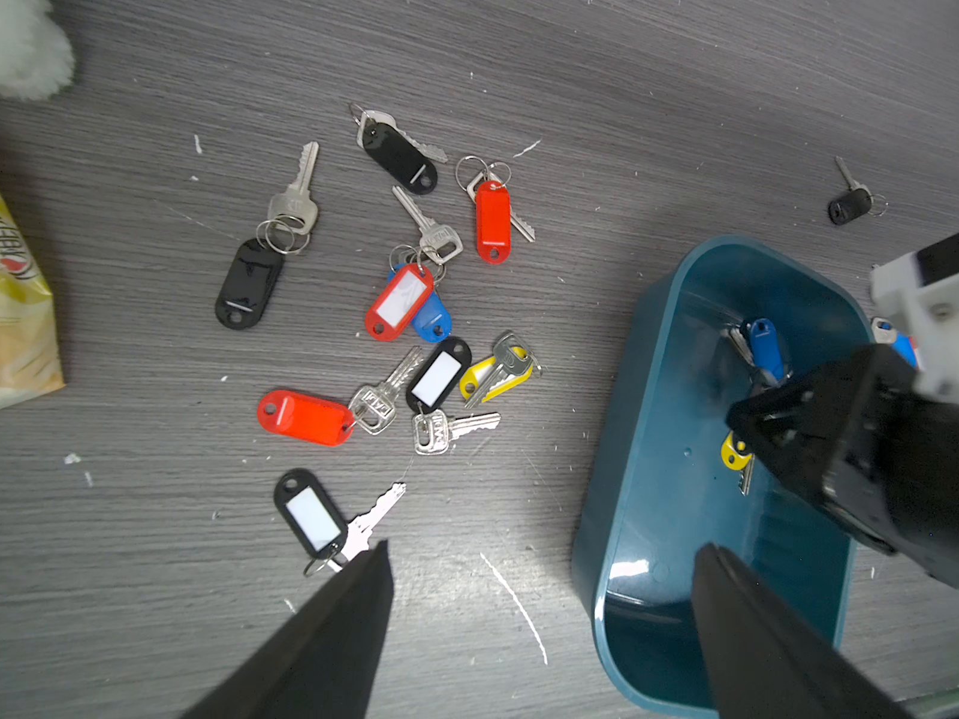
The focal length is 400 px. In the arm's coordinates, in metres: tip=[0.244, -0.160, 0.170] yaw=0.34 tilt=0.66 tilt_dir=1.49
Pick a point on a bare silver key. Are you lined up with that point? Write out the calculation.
Bare silver key: pixel (374, 400)
Going straight down, the gripper lands at: (454, 470)
Offset right in the picture ≈ -0.046 m
Offset up in the picture ≈ 0.040 m
Picture right, in the arm's axes = (cos(yaw), sin(yaw)) = (cos(0.34), sin(0.34)) = (0.943, 0.333)
Picture up, in the arm's axes = (-sin(yaw), cos(yaw)) = (-0.333, 0.943)
Move = offset right * picture right + offset up * picture up = -0.046 * (0.943, 0.333) + 0.040 * (-0.333, 0.943) = (-0.057, 0.022) m
New position = tip + move = (0.244, -0.160) + (-0.057, 0.022) = (0.187, -0.138) m
Length of the move = sqrt((-0.057)^2 + 0.022^2) = 0.061 m
Lined up (within 0.02 m)? 0.061 >= 0.02, so no
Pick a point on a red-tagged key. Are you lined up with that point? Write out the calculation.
Red-tagged key: pixel (306, 417)
Going straight down, the gripper lands at: (454, 470)
Offset right in the picture ≈ -0.081 m
Offset up in the picture ≈ 0.031 m
Picture right, in the arm's axes = (cos(yaw), sin(yaw)) = (cos(0.34), sin(0.34)) = (0.943, 0.333)
Picture up, in the arm's axes = (-sin(yaw), cos(yaw)) = (-0.333, 0.943)
Move = offset right * picture right + offset up * picture up = -0.081 * (0.943, 0.333) + 0.031 * (-0.333, 0.943) = (-0.087, 0.002) m
New position = tip + move = (0.244, -0.160) + (-0.087, 0.002) = (0.157, -0.158) m
Length of the move = sqrt((-0.087)^2 + 0.002^2) = 0.087 m
Lined up (within 0.02 m)? 0.087 >= 0.02, so no
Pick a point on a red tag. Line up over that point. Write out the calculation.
Red tag: pixel (494, 205)
Going straight down, the gripper lands at: (454, 470)
Offset right in the picture ≈ 0.021 m
Offset up in the picture ≈ 0.156 m
Picture right, in the arm's axes = (cos(yaw), sin(yaw)) = (cos(0.34), sin(0.34)) = (0.943, 0.333)
Picture up, in the arm's axes = (-sin(yaw), cos(yaw)) = (-0.333, 0.943)
Move = offset right * picture right + offset up * picture up = 0.021 * (0.943, 0.333) + 0.156 * (-0.333, 0.943) = (-0.032, 0.154) m
New position = tip + move = (0.244, -0.160) + (-0.032, 0.154) = (0.212, -0.006) m
Length of the move = sqrt((-0.032)^2 + 0.154^2) = 0.157 m
Already lined up (within 0.02 m)? 0.157 >= 0.02, so no
